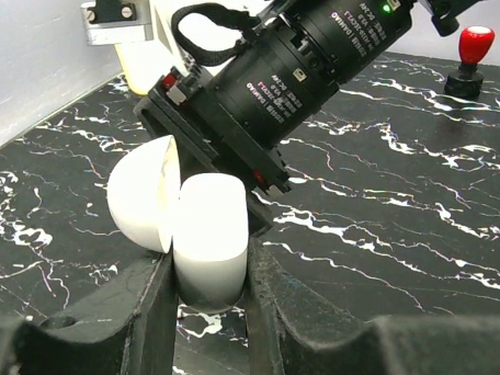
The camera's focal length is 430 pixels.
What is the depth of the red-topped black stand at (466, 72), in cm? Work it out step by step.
Actual size ~ 8.3 cm
Endpoints: (460, 98), (479, 27)
Size in the image = sqrt((479 - 460)**2 + (98 - 27)**2) = 73 px
Depth = focal length * actual size / size in the image = 430 * 8.3 / 73 = 48.9 cm
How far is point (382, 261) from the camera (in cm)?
34.4
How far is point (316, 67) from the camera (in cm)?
23.0
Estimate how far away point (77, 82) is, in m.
0.664
